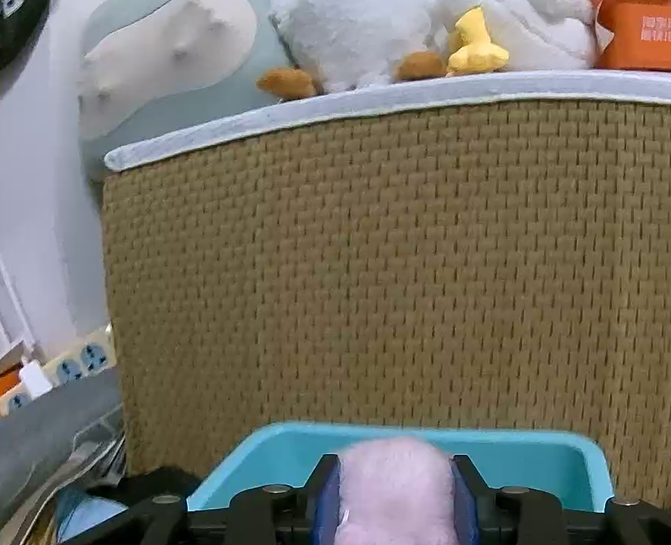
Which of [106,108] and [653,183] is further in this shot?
[106,108]

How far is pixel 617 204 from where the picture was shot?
1.209ft

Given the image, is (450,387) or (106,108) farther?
(106,108)

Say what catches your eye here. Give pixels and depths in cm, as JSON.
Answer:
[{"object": "small pink plush charm", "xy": [394, 525], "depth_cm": 10.7}, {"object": "bin", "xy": [569, 447], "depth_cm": 29.3}]

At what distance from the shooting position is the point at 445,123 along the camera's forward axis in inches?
16.17

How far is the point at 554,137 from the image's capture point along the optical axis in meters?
0.381

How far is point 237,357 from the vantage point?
49.9 centimetres

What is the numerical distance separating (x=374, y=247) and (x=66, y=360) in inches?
17.36

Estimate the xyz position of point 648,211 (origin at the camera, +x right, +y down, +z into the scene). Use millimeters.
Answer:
(257, -60, 360)

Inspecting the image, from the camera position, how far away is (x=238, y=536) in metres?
0.073

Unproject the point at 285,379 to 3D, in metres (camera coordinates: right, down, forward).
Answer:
(-0.049, 0.103, 0.481)

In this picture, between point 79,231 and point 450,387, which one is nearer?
point 450,387

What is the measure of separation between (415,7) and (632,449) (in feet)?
1.605

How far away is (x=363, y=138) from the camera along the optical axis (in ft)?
1.433

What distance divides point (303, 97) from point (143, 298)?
0.897 feet

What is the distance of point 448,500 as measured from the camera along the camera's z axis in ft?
0.359

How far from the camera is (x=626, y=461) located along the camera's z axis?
0.360 metres

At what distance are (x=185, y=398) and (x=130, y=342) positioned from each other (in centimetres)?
9.5
